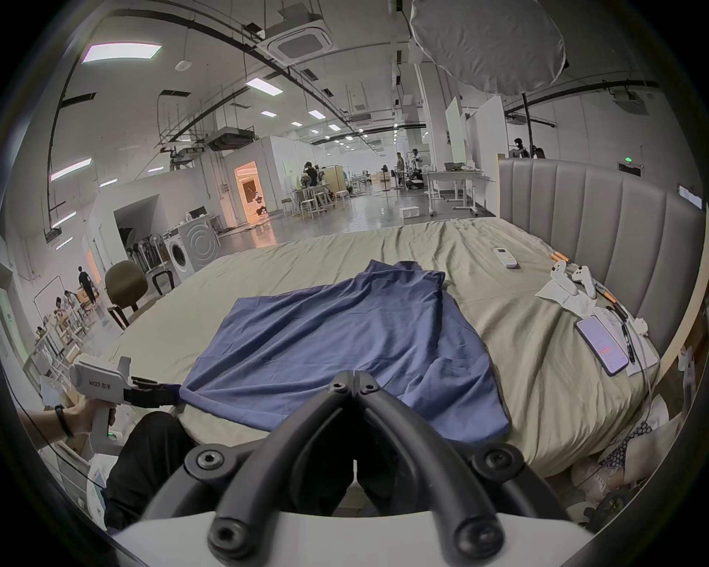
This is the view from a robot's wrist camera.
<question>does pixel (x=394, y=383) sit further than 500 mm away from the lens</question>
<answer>No.</answer>
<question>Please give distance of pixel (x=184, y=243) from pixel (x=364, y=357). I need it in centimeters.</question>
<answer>Close to 289.3 cm.</answer>
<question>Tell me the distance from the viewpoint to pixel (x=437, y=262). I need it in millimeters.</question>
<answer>About 661 mm from the camera.</answer>
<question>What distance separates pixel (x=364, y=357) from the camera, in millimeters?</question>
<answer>Depth: 371 mm.</answer>
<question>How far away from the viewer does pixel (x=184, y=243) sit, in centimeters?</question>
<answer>That's 209.8 cm.</answer>
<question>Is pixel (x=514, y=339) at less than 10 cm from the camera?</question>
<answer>No.</answer>
